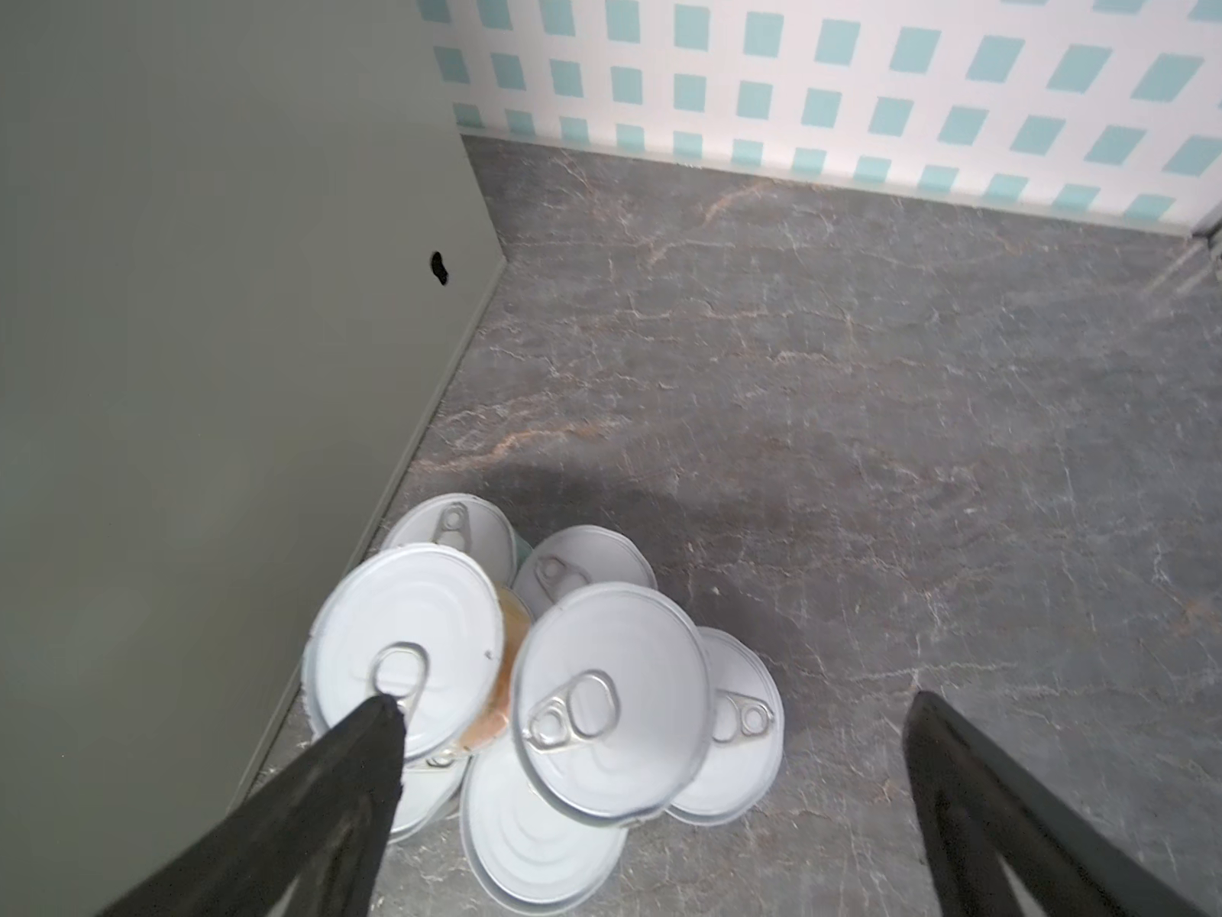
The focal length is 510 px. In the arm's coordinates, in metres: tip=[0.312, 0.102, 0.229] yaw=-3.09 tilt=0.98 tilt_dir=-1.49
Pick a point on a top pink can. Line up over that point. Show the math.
Top pink can: at (606, 698)
Where the gripper would land: (657, 738)
Gap right in the picture ≈ -0.018 m
Gap up in the picture ≈ 0.012 m
Picture right, in the arm's axes = (cos(yaw), sin(yaw)) = (cos(-3.09), sin(-3.09)) = (-0.999, -0.052)
Picture up, in the arm's axes = (-sin(yaw), cos(yaw)) = (0.052, -0.999)
Move = gap right * picture right + gap up * picture up = -0.018 * (-0.999, -0.052) + 0.012 * (0.052, -0.999) = (0.019, -0.011) m
New position = tip + move = (0.312, 0.102) + (0.019, -0.011) = (0.331, 0.091) m
Distance to move = sqrt(0.019^2 + (-0.011)^2) = 0.022 m
Lined up to begin with (within 0.02 m)? 0.022 >= 0.02, so no
